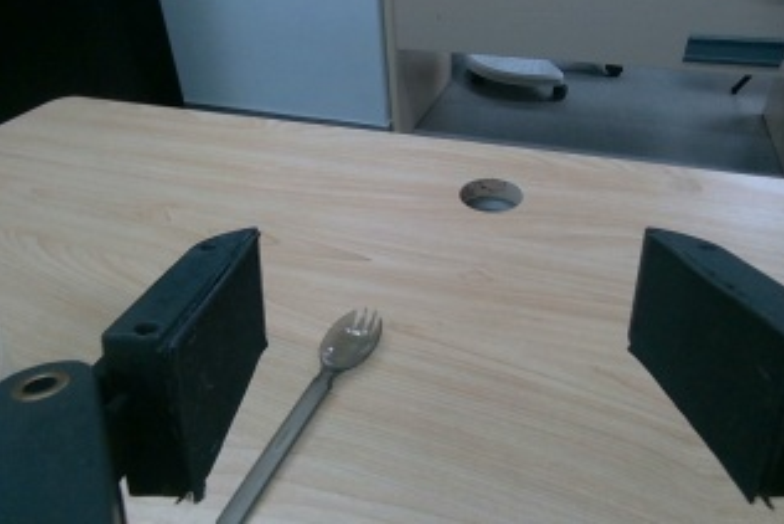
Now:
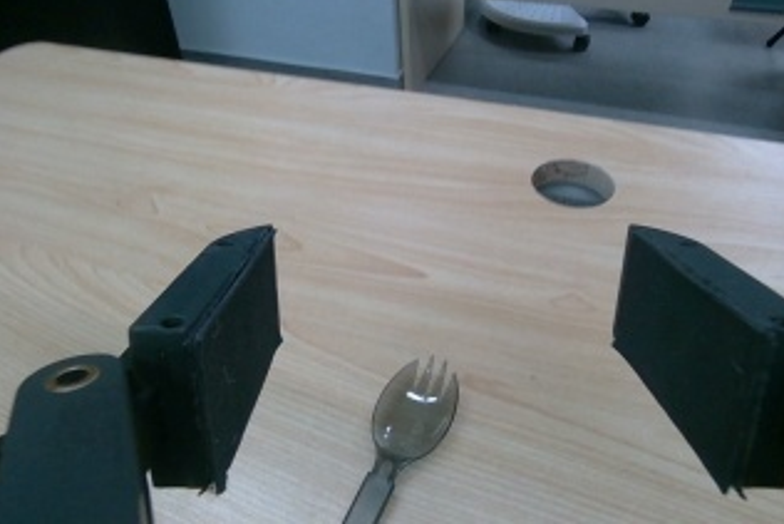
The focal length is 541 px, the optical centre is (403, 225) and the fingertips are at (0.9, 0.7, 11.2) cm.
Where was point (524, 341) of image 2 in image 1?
[436, 300]
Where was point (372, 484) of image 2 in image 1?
[315, 386]
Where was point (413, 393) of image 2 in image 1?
[350, 329]
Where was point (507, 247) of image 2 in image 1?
[434, 239]
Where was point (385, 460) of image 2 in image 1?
[326, 371]
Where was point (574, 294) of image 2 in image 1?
[478, 270]
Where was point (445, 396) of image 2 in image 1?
[373, 331]
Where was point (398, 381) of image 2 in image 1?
[340, 324]
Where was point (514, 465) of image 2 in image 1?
[417, 375]
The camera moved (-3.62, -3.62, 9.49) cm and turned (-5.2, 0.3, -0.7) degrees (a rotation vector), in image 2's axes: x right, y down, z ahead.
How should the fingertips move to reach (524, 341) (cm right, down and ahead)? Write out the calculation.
Same point in image 1: (436, 300)
Lens distortion: small
With the camera's turn undone = (436, 300) rotated by (5.2, -0.3, 0.7) degrees = (432, 251)
Parallax in x = 432 - 524 = -92 px
Pixels from centre = 432 - 403 = 29 px
Depth = (focal length · move right - pixels from centre · move ahead) / parallax = (541 · (-3.62) - 29 · 9.49) / (-92) = (-1958.42 - 275.21) / (-92) = -2233.63 / (-92) = 24.3 cm
Right of the camera = (x - centre x) · depth / focal length = (524 - 403) · 24.3 / 541 = 5.4 cm
Down from the camera = (y - centre y) · depth / focal length = (341 - 225) · 24.3 / 541 = 5.2 cm
From the fingertips = (right, down, depth) - fingertips = (5.4, 5.2, 24.3) - (0.9, 0.7, 11.2) = (4.5, 4.5, 13.1) cm
If I closed now, would that point be between the fingertips? no
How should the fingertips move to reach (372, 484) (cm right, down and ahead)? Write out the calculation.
Same point in image 1: (315, 386)
Lens distortion: small
With the camera's turn undone = (315, 386) rotated by (5.2, -0.3, 0.7) degrees = (312, 333)
Parallax in y = 333 - 484 = -151 px
Pixels from centre = 333 - 225 = 108 px
Depth = (focal length · move down - pixels from centre · move ahead) / parallax = (541 · (-3.62) - 108 · 9.49) / (-151) = (-1958.42 - 1024.92) / (-151) = -2983.34 / (-151) = 19.8 cm
Right of the camera = (x - centre x) · depth / focal length = (372 - 403) · 19.8 / 541 = -1.1 cm
Down from the camera = (y - centre y) · depth / focal length = (484 - 225) · 19.8 / 541 = 9.5 cm
From the fingertips = (right, down, depth) - fingertips = (-1.1, 9.5, 19.8) - (0.9, 0.7, 11.2) = (-2.0, 8.8, 8.6) cm
If I closed now, would that point be between the fingertips? no
